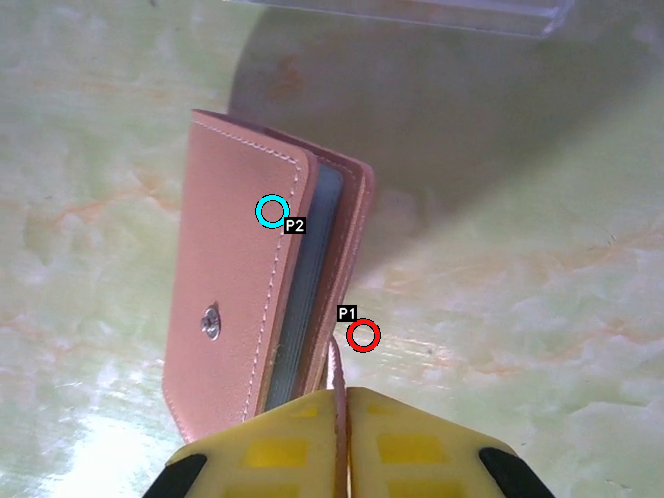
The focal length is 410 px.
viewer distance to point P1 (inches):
6.1
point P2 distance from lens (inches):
3.4
